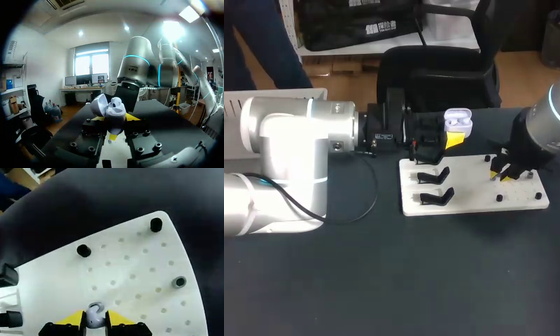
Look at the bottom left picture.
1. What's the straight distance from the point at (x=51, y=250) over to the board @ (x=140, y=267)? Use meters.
0.117 meters.
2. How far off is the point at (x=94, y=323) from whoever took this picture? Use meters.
0.094 meters.
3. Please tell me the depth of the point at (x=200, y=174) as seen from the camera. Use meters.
0.156 meters.
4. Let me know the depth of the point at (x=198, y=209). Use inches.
5.5 inches.
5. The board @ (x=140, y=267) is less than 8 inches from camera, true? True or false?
True.
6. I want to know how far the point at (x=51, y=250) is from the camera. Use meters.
0.173 meters.
